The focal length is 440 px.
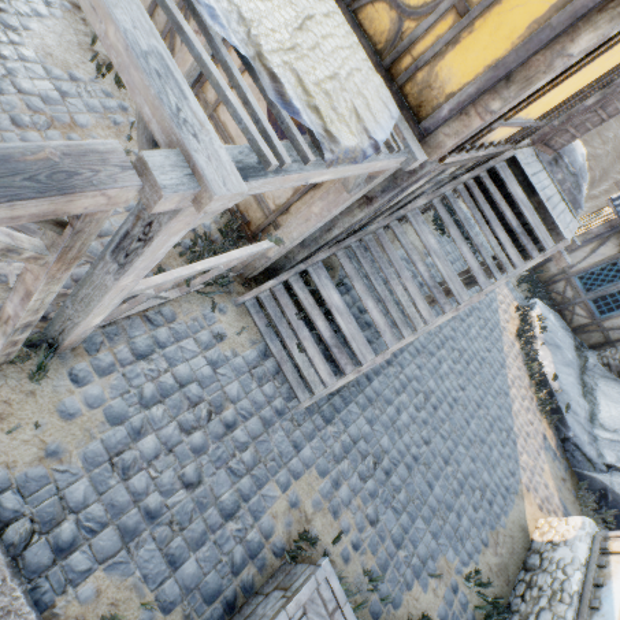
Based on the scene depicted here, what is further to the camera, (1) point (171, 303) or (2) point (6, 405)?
(1) point (171, 303)

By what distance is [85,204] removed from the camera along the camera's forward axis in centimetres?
193

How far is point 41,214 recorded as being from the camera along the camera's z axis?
1812 mm

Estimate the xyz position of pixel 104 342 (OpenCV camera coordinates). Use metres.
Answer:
(-2.20, 0.34, 4.67)

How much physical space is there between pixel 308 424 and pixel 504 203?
4690 millimetres

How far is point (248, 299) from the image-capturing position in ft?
20.0

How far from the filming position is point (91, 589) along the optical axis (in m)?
3.83

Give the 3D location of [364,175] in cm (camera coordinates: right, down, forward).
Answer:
(56, -139, 446)

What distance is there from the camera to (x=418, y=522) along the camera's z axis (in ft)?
22.4

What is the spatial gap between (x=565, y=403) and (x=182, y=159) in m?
12.3

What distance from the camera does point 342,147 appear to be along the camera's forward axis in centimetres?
327

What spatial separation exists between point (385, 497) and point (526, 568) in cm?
361

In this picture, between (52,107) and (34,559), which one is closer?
(34,559)

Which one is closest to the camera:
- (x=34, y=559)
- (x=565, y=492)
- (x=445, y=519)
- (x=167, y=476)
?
(x=34, y=559)

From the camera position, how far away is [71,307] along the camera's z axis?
12.2ft

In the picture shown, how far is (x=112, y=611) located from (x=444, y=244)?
10.2 metres

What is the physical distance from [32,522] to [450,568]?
19.4 feet

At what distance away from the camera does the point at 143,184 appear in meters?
2.23

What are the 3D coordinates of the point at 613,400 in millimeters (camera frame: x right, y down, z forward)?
(8457, 2491, 12488)

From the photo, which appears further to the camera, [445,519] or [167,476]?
[445,519]

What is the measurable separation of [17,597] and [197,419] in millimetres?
2119

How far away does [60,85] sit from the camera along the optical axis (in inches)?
216

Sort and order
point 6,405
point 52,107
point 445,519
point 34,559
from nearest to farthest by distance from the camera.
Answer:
point 34,559, point 6,405, point 52,107, point 445,519
